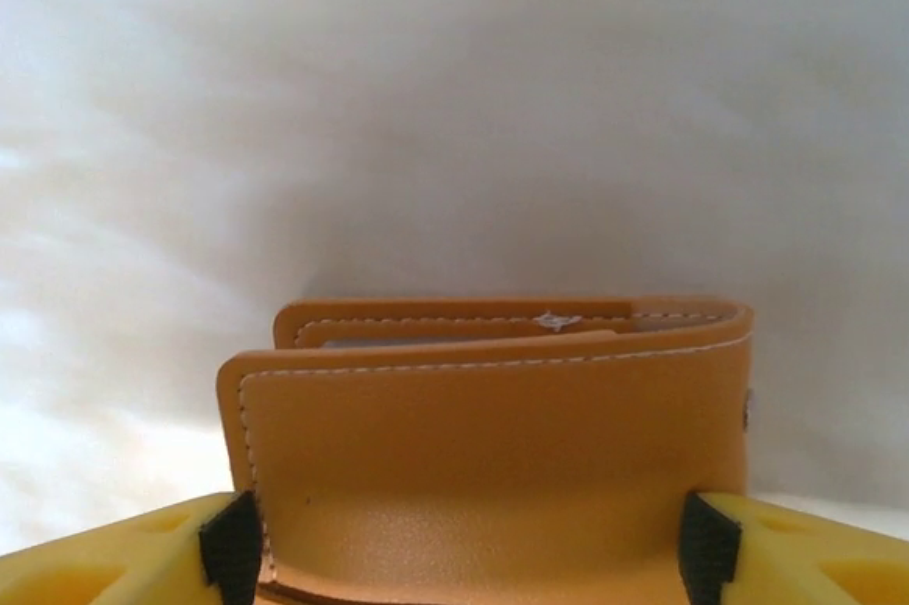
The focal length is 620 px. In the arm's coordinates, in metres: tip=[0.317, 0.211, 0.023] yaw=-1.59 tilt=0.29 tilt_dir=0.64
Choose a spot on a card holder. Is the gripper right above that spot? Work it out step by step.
Card holder: pixel (499, 448)
Going straight down, the gripper lands at: (472, 522)
Gap right in the image ≈ 0.005 m
Gap up in the image ≈ 0.015 m
Image right, in the arm's axes = (cos(yaw), sin(yaw)) = (cos(-1.59), sin(-1.59)) = (-0.019, -1.000)
Image up, in the arm's axes = (-sin(yaw), cos(yaw)) = (1.000, -0.019)
Move = gap right × image right + gap up × image up = 0.005 × (-0.019, -1.000) + 0.015 × (1.000, -0.019) = (0.015, -0.005) m
Goal = tip + move = (0.317, 0.211) + (0.015, -0.005) = (0.332, 0.206) m
Distance to move = √(0.015² + (-0.005)²) = 0.016 m
Lined up (within 0.02 m)? 0.016 < 0.02, so yes
